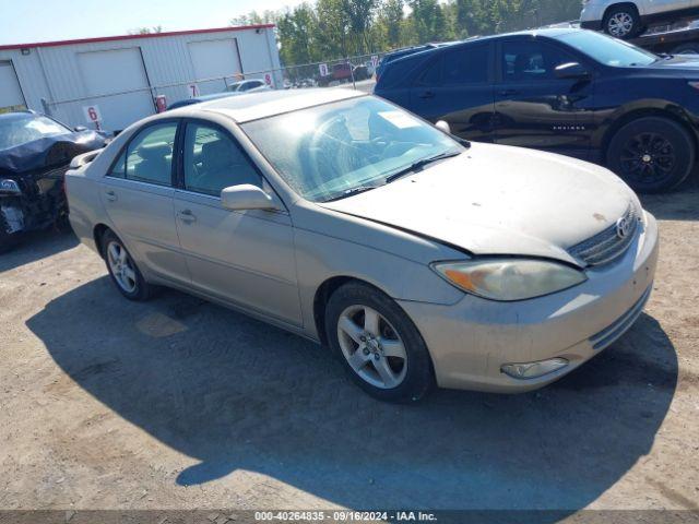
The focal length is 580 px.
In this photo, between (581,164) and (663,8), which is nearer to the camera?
(581,164)

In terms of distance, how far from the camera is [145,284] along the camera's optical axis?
500 cm

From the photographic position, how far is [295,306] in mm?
3445

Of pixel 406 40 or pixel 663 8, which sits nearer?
pixel 663 8

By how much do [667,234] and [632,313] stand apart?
236cm

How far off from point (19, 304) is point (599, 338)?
17.4ft

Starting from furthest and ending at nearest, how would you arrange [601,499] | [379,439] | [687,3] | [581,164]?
[687,3]
[581,164]
[379,439]
[601,499]

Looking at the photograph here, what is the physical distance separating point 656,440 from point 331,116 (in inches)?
108

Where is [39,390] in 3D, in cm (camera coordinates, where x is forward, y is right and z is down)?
(399, -214, 89)

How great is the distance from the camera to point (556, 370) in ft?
8.92

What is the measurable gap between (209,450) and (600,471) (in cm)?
194

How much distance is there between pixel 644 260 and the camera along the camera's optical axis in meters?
3.01

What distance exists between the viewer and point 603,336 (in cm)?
279

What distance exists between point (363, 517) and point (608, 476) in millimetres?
1080

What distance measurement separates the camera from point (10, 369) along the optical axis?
14.3 ft

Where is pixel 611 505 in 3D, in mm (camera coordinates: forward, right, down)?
(2350, 1064, 993)

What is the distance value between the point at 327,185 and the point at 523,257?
4.19 ft

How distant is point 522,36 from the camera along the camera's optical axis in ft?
21.2

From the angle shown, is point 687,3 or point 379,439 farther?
point 687,3

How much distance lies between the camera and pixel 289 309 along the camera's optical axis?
138 inches

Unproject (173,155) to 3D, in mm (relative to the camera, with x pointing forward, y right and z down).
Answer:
(4211, -1286, -777)

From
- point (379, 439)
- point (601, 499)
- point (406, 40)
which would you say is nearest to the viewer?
point (601, 499)

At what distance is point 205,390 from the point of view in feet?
12.0
